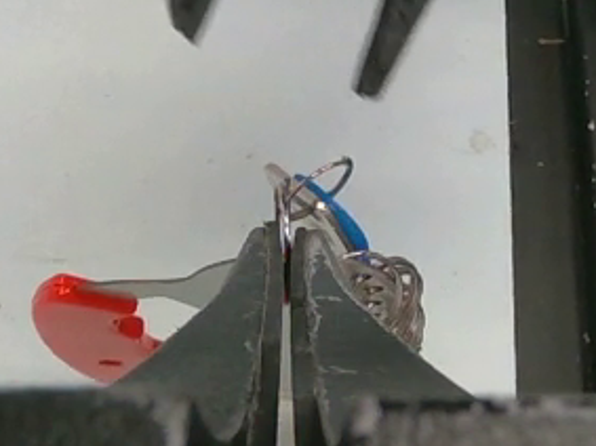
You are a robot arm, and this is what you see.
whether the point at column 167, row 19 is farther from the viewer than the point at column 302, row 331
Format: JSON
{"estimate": true}
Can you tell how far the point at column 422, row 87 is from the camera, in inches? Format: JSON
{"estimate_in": 18}
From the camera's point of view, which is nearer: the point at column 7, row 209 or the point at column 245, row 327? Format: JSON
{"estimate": "point at column 245, row 327"}
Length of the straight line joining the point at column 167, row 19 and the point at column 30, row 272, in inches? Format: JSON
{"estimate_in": 6}
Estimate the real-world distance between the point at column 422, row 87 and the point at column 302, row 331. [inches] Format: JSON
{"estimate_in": 14}
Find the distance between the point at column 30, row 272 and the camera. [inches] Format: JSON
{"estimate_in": 16}
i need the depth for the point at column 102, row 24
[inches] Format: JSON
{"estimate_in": 19}
